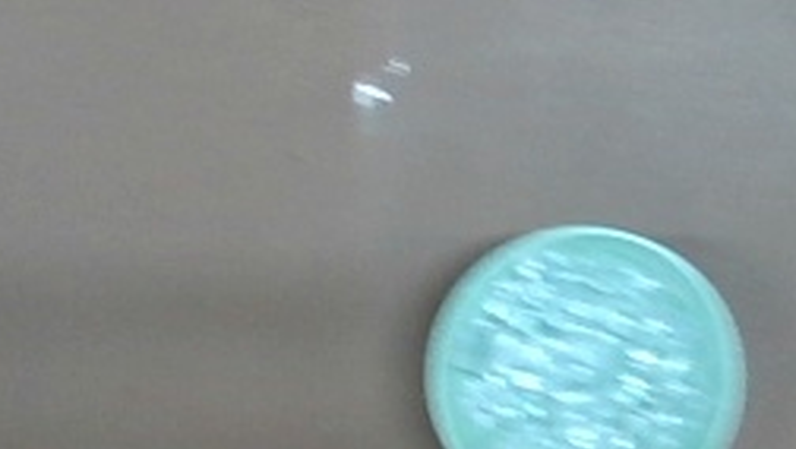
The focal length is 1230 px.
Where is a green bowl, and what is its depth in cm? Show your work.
Location: (582, 355)
Opposite edges: (428, 377), (743, 377)
Size in pixels = 743 − 428 = 315 px
Physical size ≈ 14.0 cm
Distance from the camera = focal length × physical size / size in pixels = 1230 × 14.0 / 315 = 54.7 cm
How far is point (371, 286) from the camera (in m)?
0.594
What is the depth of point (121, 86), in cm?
58.9
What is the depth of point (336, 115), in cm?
58.5
